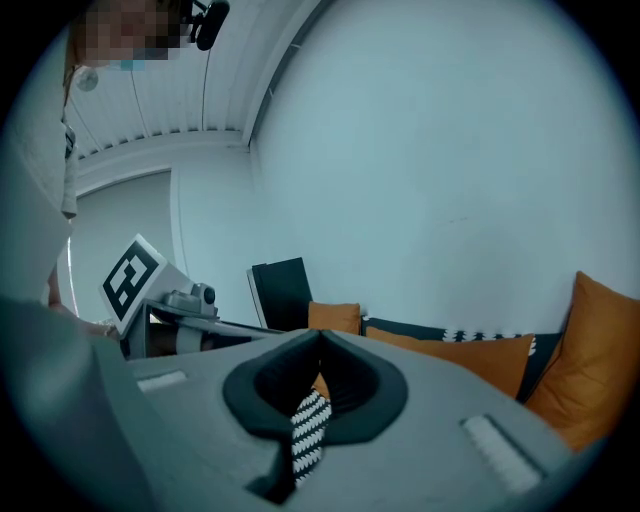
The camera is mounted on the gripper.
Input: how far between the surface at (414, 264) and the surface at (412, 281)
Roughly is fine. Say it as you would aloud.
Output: seven centimetres
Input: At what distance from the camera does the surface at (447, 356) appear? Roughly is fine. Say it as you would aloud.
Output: twenty-nine centimetres
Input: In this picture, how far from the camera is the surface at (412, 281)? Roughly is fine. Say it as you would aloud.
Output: fifty-three centimetres
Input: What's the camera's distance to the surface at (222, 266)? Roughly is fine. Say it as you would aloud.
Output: one hundred fifty-six centimetres
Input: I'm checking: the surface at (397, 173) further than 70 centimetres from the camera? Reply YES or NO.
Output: NO
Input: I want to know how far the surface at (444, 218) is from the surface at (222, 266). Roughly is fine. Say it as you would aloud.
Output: one hundred ninety-four centimetres
